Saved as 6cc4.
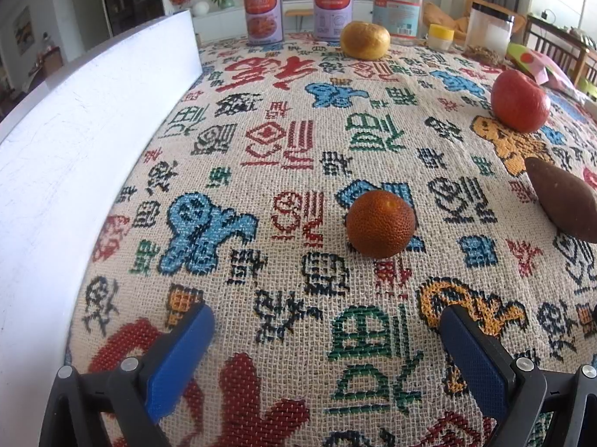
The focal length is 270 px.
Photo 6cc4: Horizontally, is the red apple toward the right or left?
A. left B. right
B

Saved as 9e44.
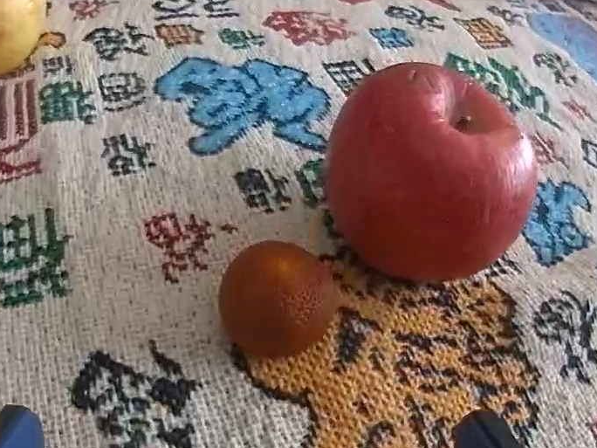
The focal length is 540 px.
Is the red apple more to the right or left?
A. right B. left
A

